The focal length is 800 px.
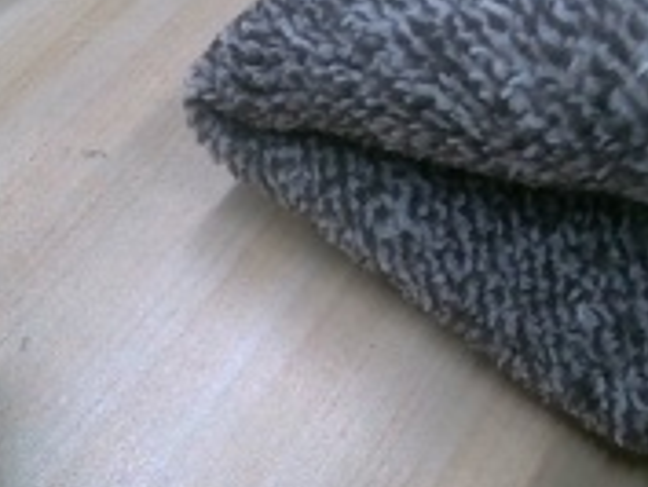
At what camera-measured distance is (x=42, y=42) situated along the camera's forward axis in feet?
0.432

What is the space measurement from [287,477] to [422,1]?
0.058 meters

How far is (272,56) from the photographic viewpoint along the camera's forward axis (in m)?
0.086

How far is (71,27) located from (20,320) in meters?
0.055

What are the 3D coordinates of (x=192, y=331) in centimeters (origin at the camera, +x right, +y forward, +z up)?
(-1.8, 10.8, -1.2)

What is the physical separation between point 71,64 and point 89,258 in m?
0.037

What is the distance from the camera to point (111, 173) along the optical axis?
12.0 cm

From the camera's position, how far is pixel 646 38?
72 millimetres

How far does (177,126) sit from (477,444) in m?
0.066

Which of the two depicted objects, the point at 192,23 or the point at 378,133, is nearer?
the point at 378,133

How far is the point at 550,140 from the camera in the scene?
77 mm

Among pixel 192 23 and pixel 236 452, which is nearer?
pixel 236 452

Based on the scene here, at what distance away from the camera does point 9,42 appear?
13.1 cm

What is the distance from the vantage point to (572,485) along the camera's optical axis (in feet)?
0.335

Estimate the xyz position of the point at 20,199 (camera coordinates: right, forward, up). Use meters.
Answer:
(-0.045, 0.116, 0.007)

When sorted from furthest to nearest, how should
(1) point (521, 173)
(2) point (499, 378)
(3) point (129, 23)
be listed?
(3) point (129, 23), (2) point (499, 378), (1) point (521, 173)

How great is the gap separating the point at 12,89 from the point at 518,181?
0.267 feet

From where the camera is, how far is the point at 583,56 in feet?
0.243

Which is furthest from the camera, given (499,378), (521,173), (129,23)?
(129,23)

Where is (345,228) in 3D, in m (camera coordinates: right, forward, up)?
(0.002, 0.096, 0.002)

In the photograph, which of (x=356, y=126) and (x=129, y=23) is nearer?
(x=356, y=126)

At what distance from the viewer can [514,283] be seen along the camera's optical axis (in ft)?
0.301

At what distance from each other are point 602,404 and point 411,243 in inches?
1.07
